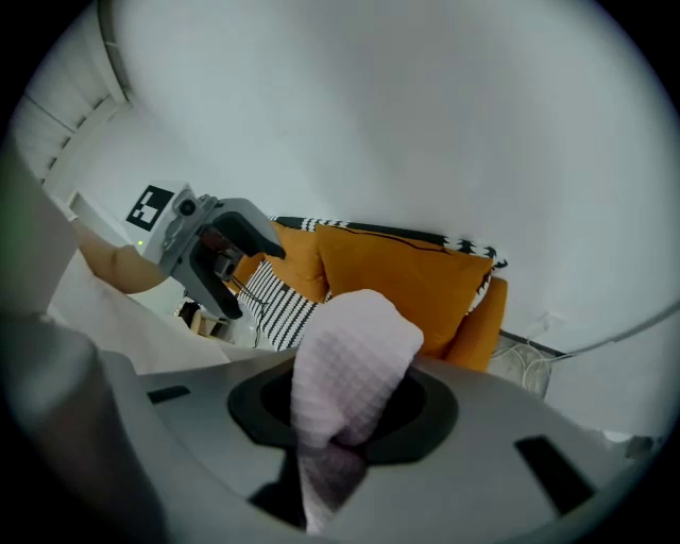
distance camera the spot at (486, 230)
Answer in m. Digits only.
0.294

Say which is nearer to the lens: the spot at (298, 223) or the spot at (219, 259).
spot at (219, 259)

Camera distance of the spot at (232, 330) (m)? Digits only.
1.685

